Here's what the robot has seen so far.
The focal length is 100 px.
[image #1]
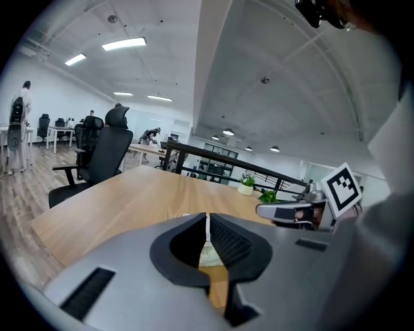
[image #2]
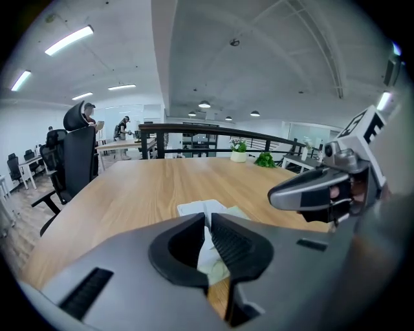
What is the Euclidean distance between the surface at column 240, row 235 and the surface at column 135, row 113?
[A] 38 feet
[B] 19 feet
B
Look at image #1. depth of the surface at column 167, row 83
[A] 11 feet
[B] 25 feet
A
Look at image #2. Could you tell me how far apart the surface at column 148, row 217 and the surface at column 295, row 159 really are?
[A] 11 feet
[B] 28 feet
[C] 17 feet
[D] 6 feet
D
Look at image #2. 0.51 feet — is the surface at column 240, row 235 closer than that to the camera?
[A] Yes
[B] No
A
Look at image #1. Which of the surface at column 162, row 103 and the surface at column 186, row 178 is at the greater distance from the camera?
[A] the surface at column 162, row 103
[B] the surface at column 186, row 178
A
